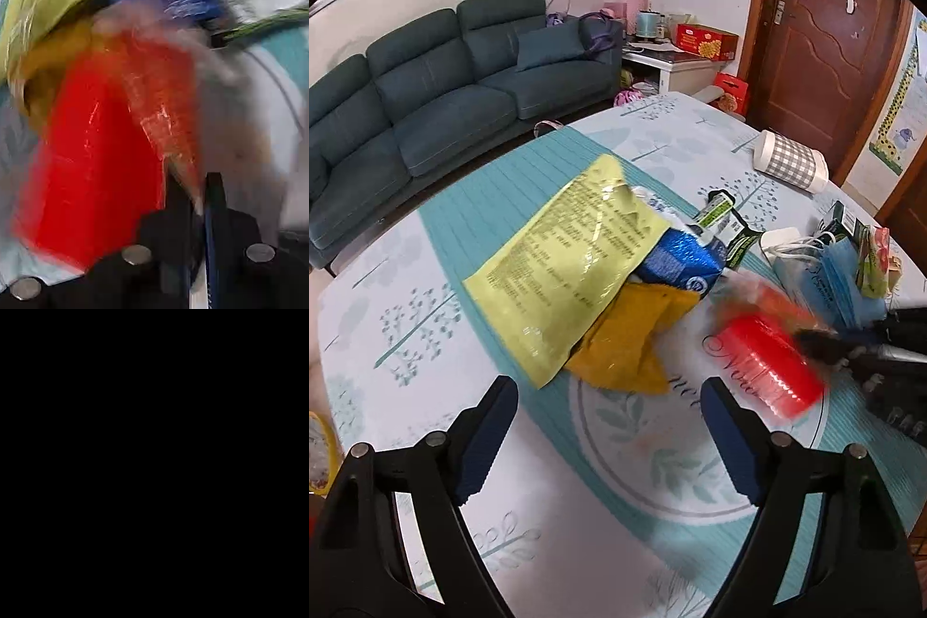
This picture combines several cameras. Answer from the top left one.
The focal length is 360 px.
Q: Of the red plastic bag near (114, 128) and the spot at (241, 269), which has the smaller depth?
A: Closer: the spot at (241, 269)
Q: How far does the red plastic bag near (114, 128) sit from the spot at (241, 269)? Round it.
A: Around 3 inches.
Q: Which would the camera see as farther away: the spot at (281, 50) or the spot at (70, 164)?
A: Farther: the spot at (281, 50)
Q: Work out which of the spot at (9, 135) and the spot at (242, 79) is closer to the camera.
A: The spot at (242, 79) is closer.
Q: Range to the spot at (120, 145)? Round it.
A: The depth is 5 inches.
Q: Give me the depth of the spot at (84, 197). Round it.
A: About 5 inches from the camera.
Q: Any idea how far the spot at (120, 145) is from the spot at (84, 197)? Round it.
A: Somewhere around 1 inch.
